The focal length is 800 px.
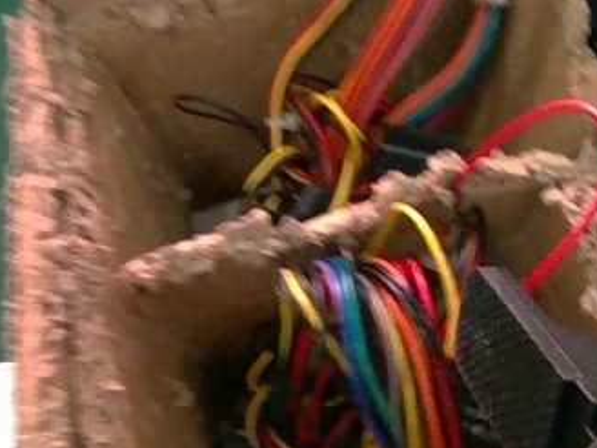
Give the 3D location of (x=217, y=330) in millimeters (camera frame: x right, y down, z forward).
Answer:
(-24, 31, 233)

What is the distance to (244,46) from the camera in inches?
9.69

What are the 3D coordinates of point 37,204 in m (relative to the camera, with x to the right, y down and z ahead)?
(-0.064, -0.005, 0.188)

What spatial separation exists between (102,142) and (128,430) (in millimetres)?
86

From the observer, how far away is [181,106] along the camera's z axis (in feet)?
0.852

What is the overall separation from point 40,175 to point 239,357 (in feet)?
0.323

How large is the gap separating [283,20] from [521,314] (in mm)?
137

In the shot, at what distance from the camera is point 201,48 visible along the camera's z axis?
0.799ft

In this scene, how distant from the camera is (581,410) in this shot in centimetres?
11.7

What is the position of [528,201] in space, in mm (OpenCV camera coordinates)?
(50, -5, 190)

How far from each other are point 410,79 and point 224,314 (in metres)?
0.086

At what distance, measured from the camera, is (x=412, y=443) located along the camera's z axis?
0.216 m

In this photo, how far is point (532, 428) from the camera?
12.7 cm

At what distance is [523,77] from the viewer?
229 mm

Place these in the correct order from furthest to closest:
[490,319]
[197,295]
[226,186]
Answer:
[226,186], [197,295], [490,319]

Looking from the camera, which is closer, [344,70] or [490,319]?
[490,319]

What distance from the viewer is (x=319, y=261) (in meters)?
0.199

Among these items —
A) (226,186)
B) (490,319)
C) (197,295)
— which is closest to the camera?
(490,319)

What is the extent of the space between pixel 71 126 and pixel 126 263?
0.040 m

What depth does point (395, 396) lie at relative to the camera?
207 mm

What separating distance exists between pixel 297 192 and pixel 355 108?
0.099 feet

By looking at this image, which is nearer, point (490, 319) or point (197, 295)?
point (490, 319)
